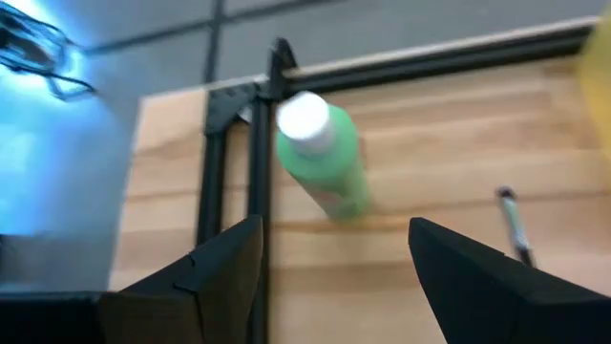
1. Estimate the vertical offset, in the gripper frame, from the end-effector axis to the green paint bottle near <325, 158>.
Go 0.5 centimetres up.
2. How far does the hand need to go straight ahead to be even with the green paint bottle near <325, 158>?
7.0 centimetres in the pointing direction.
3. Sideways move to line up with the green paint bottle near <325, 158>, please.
It comes to 0.1 centimetres left.
